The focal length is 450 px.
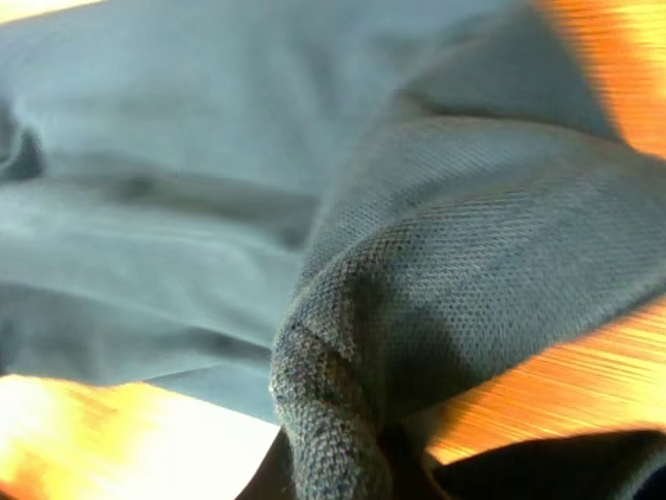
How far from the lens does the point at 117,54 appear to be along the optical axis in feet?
0.845

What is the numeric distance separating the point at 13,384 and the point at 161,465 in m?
0.192

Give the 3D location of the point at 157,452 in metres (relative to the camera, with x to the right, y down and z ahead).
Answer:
(-0.134, 0.154, 0.347)

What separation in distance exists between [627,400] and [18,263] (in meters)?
0.388

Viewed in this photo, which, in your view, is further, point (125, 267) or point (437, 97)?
point (125, 267)

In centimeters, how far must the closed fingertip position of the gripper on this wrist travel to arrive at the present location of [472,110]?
12.7

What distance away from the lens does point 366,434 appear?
7.2 cm

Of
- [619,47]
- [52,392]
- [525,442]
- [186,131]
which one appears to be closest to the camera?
[619,47]

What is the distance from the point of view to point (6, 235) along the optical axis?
32.6 cm

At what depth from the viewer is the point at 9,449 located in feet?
1.583

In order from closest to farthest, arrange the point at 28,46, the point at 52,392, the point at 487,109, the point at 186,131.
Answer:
the point at 487,109 → the point at 186,131 → the point at 28,46 → the point at 52,392

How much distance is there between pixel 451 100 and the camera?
174 mm

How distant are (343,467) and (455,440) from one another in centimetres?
17.7

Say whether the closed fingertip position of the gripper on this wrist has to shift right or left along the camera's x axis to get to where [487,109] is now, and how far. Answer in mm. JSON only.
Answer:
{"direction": "right", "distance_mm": 56}

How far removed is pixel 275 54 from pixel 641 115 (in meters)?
0.155

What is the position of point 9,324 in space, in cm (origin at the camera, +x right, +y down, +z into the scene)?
(-25.2, 5.8, 35.7)

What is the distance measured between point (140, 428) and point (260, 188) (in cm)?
22.9

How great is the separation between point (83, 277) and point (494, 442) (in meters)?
0.276

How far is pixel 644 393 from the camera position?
6.66 inches

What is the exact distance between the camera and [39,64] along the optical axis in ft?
0.931

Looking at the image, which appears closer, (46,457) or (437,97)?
(437,97)

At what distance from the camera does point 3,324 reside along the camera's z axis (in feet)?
1.174

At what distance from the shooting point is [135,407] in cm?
34.2

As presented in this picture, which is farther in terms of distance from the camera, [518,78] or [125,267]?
[125,267]

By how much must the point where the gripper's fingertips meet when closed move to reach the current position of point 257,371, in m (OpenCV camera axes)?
(-0.048, 0.037, 0.173)

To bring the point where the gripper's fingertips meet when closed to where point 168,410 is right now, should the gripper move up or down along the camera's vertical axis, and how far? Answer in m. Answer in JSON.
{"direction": "down", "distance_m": 0.079}

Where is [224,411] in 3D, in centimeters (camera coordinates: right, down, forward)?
(-7.0, 10.5, 29.4)
